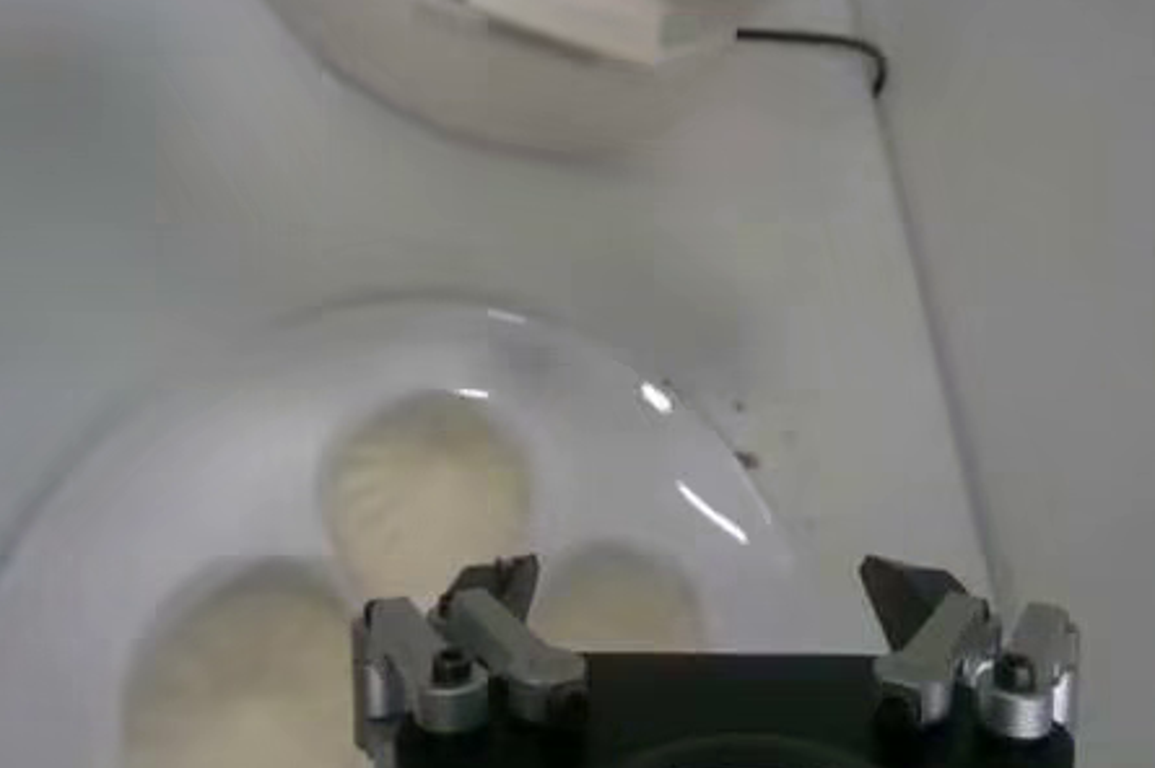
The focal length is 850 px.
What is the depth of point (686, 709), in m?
0.148
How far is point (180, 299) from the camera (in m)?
0.348
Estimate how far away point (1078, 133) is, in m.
0.455
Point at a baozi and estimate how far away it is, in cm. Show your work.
Pixel: (424, 486)
Edge pixels: (330, 542), (523, 446)
Size in the image = √((523 - 330)² + (542 - 446)²) = 216 px
Physical size ≈ 8.7 cm
Distance = focal length · physical size / size in the image = 850 · 8.7 / 216 = 34.2 cm
